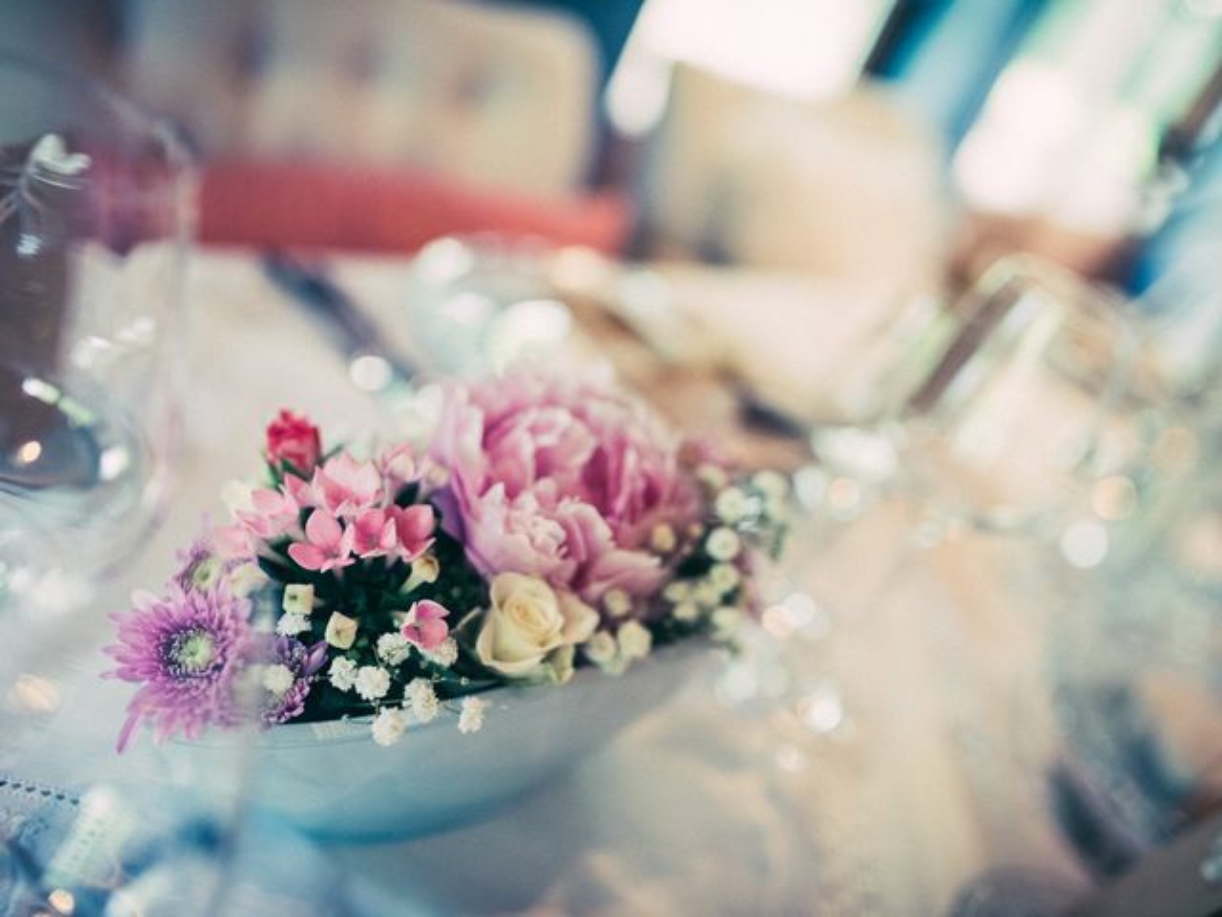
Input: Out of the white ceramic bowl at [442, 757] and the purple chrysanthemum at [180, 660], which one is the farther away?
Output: white ceramic bowl
